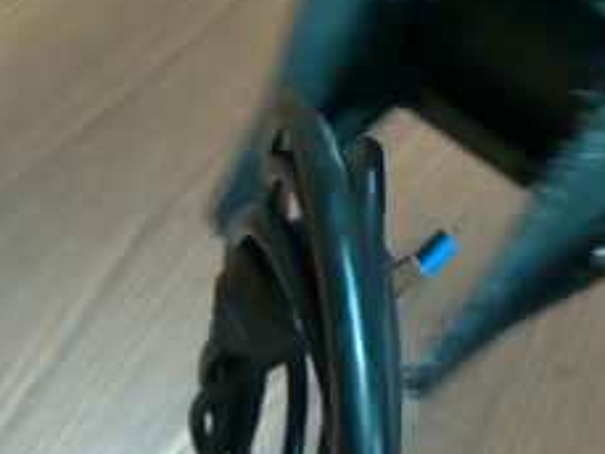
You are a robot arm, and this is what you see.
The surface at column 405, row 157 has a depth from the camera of 70.3 centimeters.
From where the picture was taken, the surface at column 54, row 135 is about 69.2 centimeters away.
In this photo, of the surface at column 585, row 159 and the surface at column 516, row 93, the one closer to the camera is the surface at column 585, row 159.
